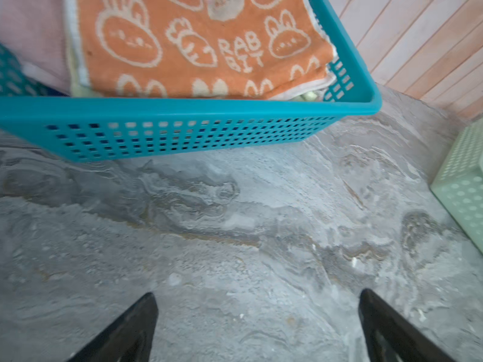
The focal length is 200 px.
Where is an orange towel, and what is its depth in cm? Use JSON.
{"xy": [151, 48], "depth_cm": 18.8}
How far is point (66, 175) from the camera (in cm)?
18.2
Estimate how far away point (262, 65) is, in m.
0.240
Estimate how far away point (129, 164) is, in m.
0.205
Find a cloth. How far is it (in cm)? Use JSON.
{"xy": [25, 24], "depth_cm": 14.1}
